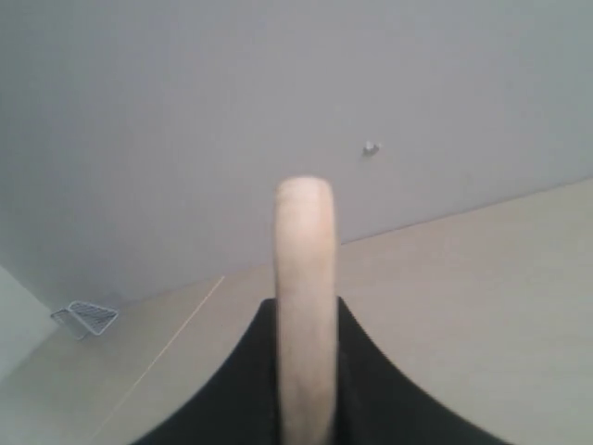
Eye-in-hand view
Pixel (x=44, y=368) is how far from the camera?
1511 mm
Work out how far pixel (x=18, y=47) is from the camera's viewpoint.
824 mm
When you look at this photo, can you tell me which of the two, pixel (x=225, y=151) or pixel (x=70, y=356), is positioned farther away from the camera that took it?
Pixel (x=70, y=356)
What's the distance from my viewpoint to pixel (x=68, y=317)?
1422 mm
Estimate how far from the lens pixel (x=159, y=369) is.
805 mm
